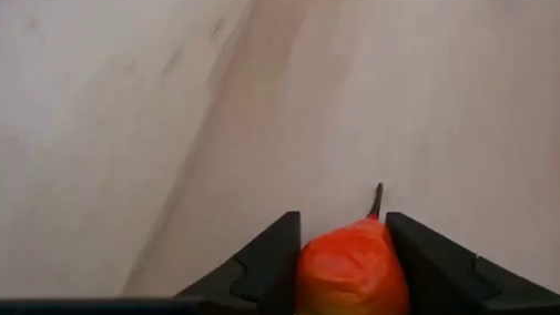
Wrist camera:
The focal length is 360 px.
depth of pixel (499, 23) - 14.3 centimetres
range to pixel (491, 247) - 11.0 centimetres
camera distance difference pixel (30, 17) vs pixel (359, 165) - 3.1 centimetres
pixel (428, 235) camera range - 8.3 centimetres
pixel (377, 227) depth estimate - 9.3 centimetres
